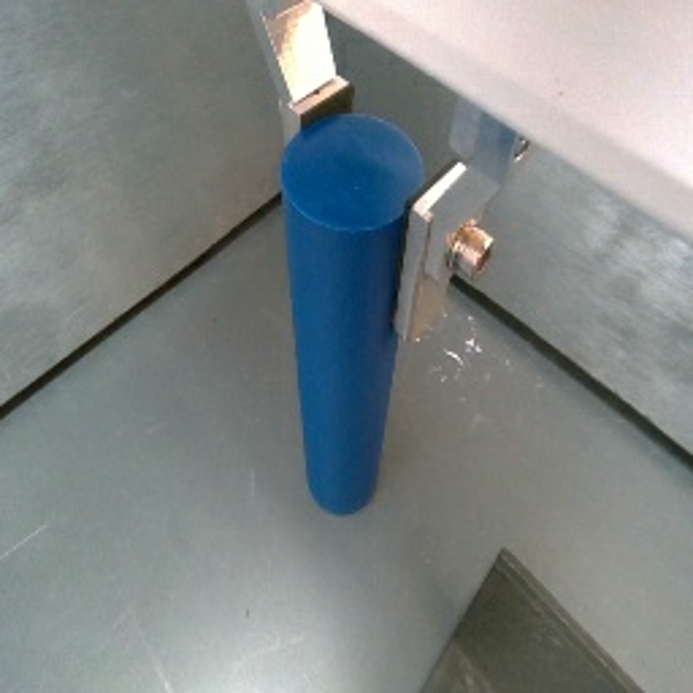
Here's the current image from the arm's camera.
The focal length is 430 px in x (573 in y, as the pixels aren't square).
Which one's nearer, the point at (x=485, y=74) or the point at (x=464, y=529)? point at (x=485, y=74)
I need the actual distance from the point at (x=396, y=280) to the point at (x=464, y=529), not the on-screen one. I need it in cm. 13.6
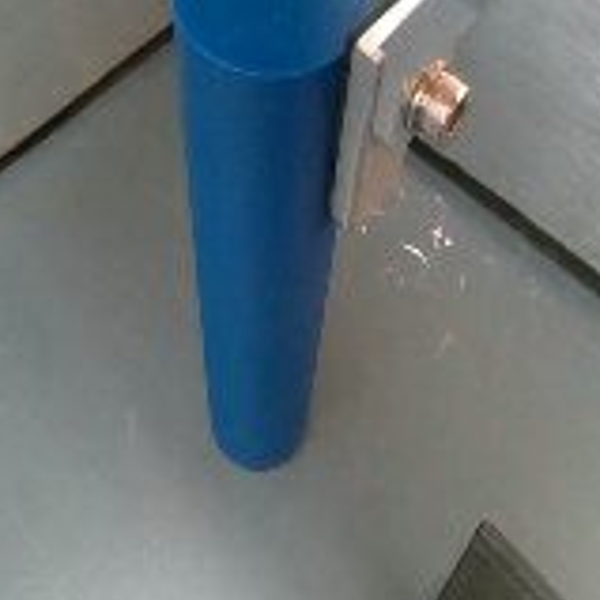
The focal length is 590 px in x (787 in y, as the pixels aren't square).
Which one's nearer, the point at (x=213, y=330) or the point at (x=458, y=137)? point at (x=213, y=330)
I need the actual distance from the point at (x=458, y=137) to the point at (x=213, y=330), not the on-screen one. I need it in cm. 17.1
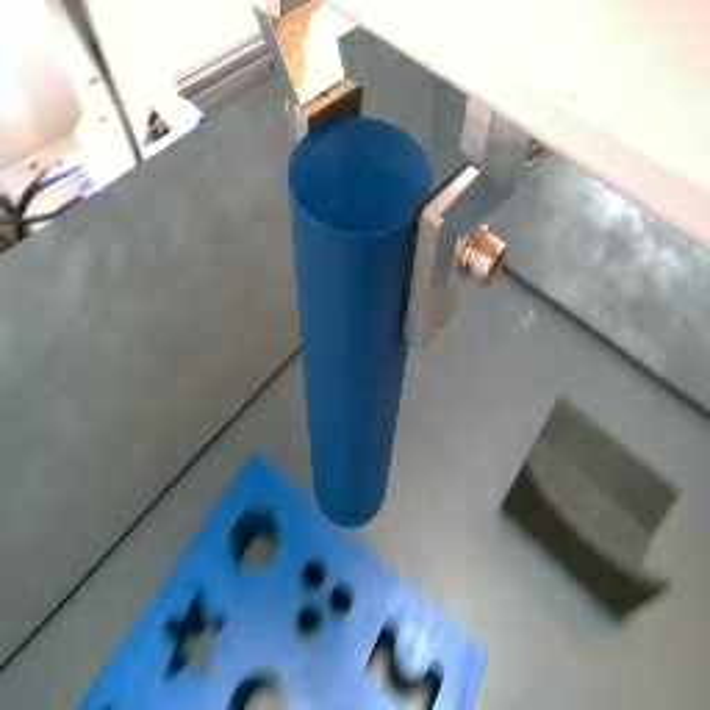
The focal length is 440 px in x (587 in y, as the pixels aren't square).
Which one's nearer, the point at (x=514, y=400) or the point at (x=439, y=242)? point at (x=439, y=242)
I need the actual distance from the point at (x=381, y=264) to the point at (x=70, y=239), not the on-screen one. I need it in cm. 36.2
